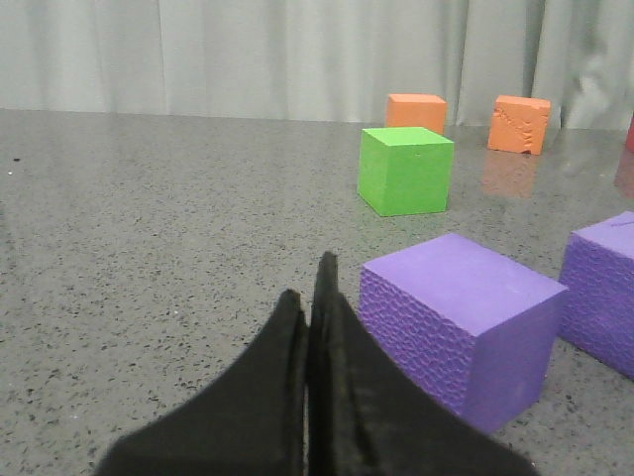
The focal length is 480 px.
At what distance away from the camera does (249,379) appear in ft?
0.253

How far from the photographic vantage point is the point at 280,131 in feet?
2.228

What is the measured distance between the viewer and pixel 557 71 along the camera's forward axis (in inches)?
28.20

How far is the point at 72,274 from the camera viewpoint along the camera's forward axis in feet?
1.004

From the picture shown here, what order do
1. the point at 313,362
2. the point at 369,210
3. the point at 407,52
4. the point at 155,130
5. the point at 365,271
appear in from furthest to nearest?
the point at 407,52
the point at 155,130
the point at 369,210
the point at 365,271
the point at 313,362

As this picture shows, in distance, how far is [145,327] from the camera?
0.849 feet

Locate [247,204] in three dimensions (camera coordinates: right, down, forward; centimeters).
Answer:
(-6.1, -1.0, 42.1)

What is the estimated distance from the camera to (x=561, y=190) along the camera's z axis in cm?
48.7

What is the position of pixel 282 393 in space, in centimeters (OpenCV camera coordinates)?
(-0.5, 2.6, 7.2)

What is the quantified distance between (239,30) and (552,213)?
1.626 feet

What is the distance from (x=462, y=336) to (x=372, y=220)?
232mm

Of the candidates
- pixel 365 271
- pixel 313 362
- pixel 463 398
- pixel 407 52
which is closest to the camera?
pixel 313 362

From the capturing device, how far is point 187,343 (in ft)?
0.814

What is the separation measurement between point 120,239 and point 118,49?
1.522ft

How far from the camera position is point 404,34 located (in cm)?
70.2

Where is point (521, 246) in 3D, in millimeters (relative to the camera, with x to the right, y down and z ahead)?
(153, 23, 367)

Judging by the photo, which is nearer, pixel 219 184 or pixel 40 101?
pixel 219 184

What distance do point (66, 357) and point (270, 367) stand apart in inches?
7.71

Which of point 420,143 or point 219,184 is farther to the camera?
point 219,184

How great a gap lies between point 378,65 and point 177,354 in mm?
582

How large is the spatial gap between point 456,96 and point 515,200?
12.92 inches

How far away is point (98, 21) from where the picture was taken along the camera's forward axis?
0.697 metres

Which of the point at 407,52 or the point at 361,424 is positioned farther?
the point at 407,52
